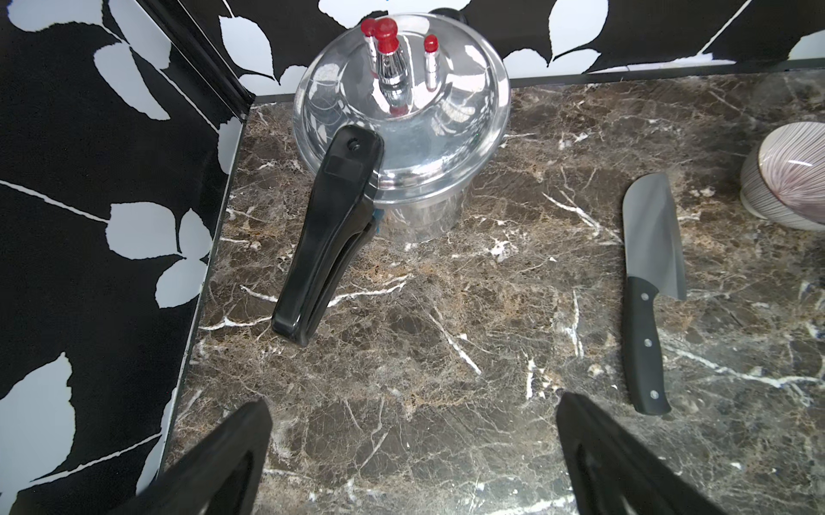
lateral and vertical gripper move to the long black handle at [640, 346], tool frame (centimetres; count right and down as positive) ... 24.6, 13.3
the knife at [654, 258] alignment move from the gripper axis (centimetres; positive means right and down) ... 29.4, 7.4
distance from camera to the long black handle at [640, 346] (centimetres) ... 30.5
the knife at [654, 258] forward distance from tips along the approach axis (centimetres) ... 24.1
